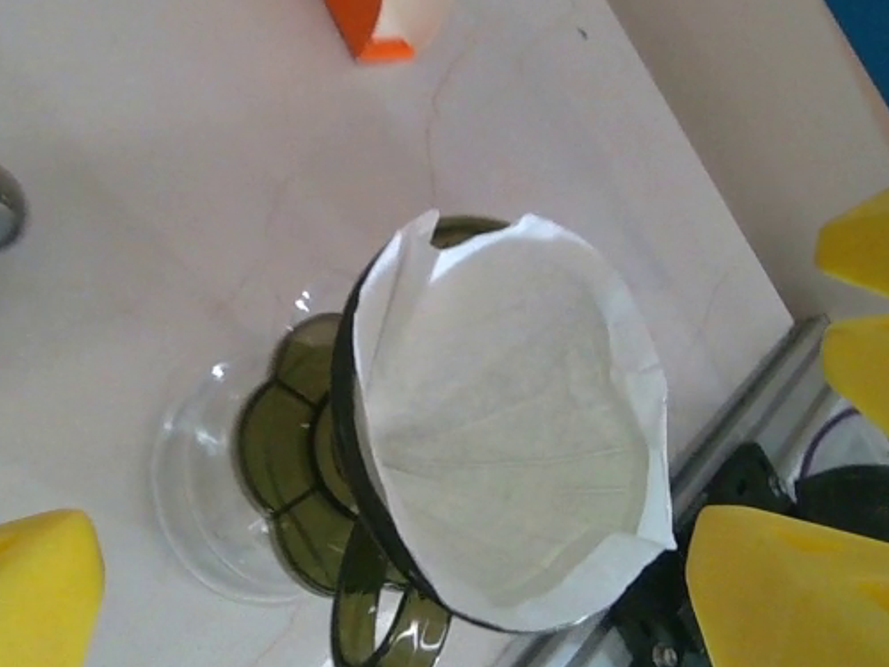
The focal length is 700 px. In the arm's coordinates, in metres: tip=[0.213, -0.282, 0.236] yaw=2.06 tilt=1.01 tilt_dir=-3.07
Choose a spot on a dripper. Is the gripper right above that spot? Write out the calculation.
Dripper: pixel (294, 481)
Going straight down, the gripper lands at: (80, 590)
Offset right in the image ≈ 0.041 m
Offset up in the image ≈ 0.029 m
Image right, in the arm's axes = (cos(yaw), sin(yaw)) = (cos(2.06), sin(2.06)) = (-0.470, 0.883)
Image up, in the arm's axes = (-sin(yaw), cos(yaw)) = (-0.883, -0.470)
Move = offset right · image right + offset up · image up = 0.041 · (-0.470, 0.883) + 0.029 · (-0.883, -0.470) = (-0.045, 0.023) m
New position = tip + move = (0.213, -0.282) + (-0.045, 0.023) = (0.168, -0.259) m
Distance to move = √((-0.045)² + 0.023²) = 0.051 m
Lined up (within 0.02 m)? 0.051 ≥ 0.02, so no
